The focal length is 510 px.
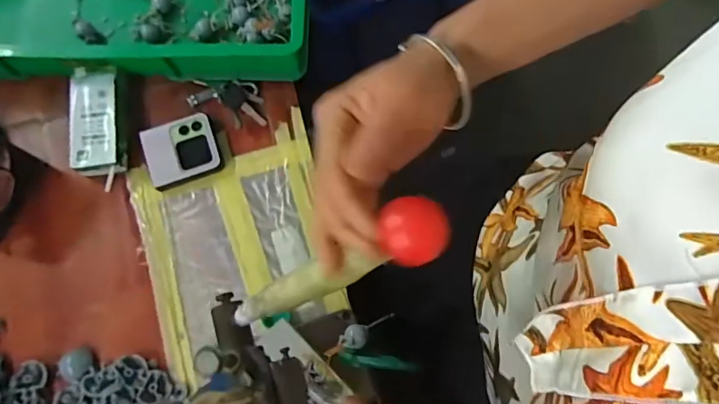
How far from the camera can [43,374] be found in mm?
598

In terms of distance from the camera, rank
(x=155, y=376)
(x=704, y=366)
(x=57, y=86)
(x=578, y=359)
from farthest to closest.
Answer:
1. (x=57, y=86)
2. (x=155, y=376)
3. (x=578, y=359)
4. (x=704, y=366)

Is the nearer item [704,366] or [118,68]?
[704,366]

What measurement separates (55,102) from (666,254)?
30.48 inches

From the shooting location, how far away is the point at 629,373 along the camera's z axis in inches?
8.39

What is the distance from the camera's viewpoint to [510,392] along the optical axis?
0.410m

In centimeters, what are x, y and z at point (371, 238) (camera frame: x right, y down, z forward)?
(0.6, 1.9, 26.3)

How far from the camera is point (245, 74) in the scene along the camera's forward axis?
657mm

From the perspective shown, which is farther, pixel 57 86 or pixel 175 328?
pixel 57 86

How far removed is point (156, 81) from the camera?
0.674 m

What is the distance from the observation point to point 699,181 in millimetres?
203

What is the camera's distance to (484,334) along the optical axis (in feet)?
1.537

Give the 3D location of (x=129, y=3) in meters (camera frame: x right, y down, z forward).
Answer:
(-0.328, -0.283, 0.725)

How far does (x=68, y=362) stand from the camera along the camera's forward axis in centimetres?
59.7

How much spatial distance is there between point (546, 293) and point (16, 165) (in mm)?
668

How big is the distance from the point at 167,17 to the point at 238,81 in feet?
0.508

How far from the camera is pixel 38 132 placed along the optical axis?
2.286ft

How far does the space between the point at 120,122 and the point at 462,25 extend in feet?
1.632

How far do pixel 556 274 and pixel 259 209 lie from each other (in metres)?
0.401

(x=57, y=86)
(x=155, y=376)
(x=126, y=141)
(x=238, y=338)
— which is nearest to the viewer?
(x=238, y=338)

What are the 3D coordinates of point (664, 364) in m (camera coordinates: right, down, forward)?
(0.122, 0.065, 0.204)

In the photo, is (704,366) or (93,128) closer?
(704,366)

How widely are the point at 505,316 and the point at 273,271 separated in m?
0.298
